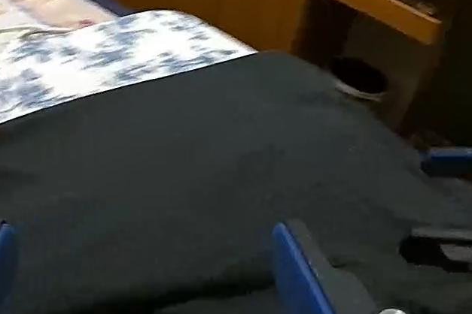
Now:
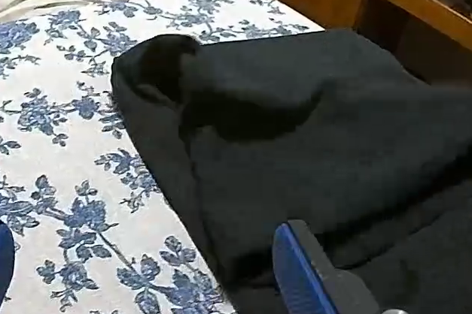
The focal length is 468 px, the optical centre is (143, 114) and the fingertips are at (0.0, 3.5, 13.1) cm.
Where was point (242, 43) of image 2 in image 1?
[163, 80]
